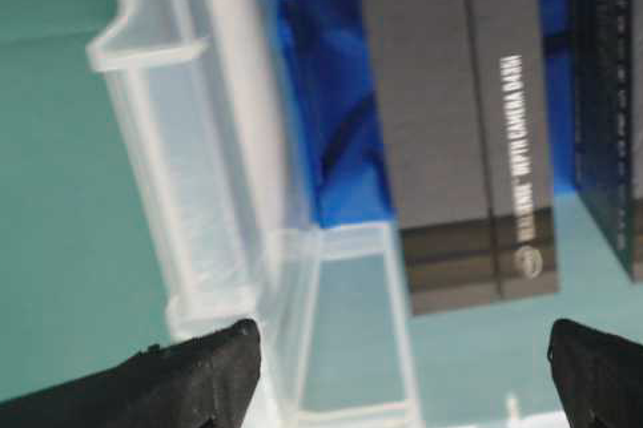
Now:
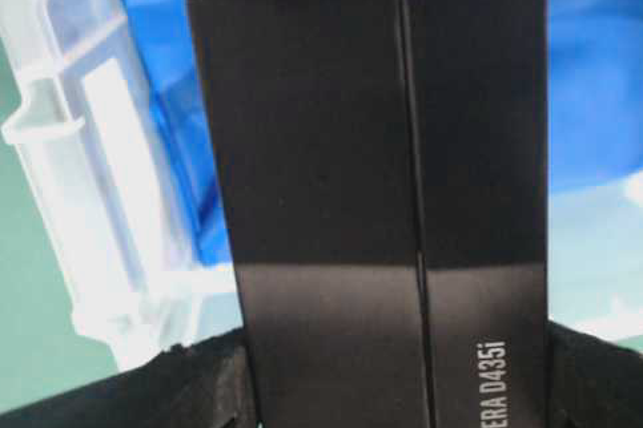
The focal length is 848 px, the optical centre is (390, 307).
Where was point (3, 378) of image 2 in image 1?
[74, 332]
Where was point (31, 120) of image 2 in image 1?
[133, 37]
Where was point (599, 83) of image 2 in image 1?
out of view
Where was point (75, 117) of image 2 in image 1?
[196, 36]
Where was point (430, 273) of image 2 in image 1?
out of view
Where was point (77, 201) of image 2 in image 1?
[187, 154]
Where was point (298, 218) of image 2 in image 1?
out of view
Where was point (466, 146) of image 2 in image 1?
out of view
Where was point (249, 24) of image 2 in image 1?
out of view
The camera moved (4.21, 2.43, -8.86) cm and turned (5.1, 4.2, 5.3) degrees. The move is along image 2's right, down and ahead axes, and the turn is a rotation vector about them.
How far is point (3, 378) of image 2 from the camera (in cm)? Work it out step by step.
Match in image 1: (74, 332)
Lens distortion: small
With the camera's turn undone = (74, 332) rotated by (-5.1, -4.2, -5.3) degrees = (6, 443)
Parallax in y = 443 - 378 = 65 px
Pixels from centre = 443 - 307 = 136 px
Depth = (focal length * move down - pixels from centre * move ahead) / parallax = (848 * 2.43 - 136 * (-8.86)) / 65 = (2060.64 - (-1204.96)) / 65 = 3265.6 / 65 = 50.2 cm
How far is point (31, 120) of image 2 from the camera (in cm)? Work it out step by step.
Match in image 1: (133, 37)
Lens distortion: small
With the camera's turn undone = (133, 37) rotated by (-5.1, -4.2, -5.3) degrees = (50, 140)
Parallax in y = 140 - 120 = 20 px
Pixels from centre = 140 - 307 = -167 px
Depth = (focal length * move down - pixels from centre * move ahead) / parallax = (848 * 2.43 - (-167) * (-8.86)) / 20 = (2060.64 - 1479.62) / 20 = 581.02 / 20 = 29.1 cm
